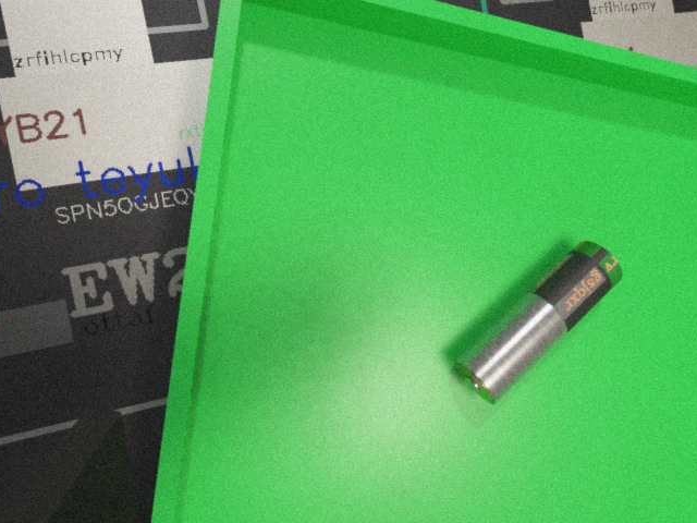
1. Next, the distance between the tray seen at (450, 221) and the battery seen at (538, 320). I need it in inches. No need to be exact.
The battery seen at (538, 320) lies at a distance from the tray seen at (450, 221) of about 2 inches.
2. Please report the distance between the lens and the battery seen at (538, 320). I need it in inches. No need to be exact.
From the look of it, the battery seen at (538, 320) is 8 inches from the camera.
3. Work out how far the tray seen at (450, 221) is from the camera's viewpoint. I need it in inches. No need to be exact.
The range from the camera to the tray seen at (450, 221) is 9 inches.
4. please estimate depth for the surface at (567, 453)
I need it in inches. No need to be exact.
Relative to the camera, the surface at (567, 453) sits at a depth of 9 inches.
5. How distant is the surface at (669, 95) from the surface at (545, 409) (inches)? No need to be exact.
Straight-line distance, the surface at (545, 409) to the surface at (669, 95): 6 inches.
6. The surface at (350, 136) — depth (inches)? No need to be exact.
The camera is separated from the surface at (350, 136) by 9 inches.
7. Where along the depth axis is the surface at (277, 329), counting from the camera (inches)? No need to be exact.
The range from the camera to the surface at (277, 329) is 8 inches.
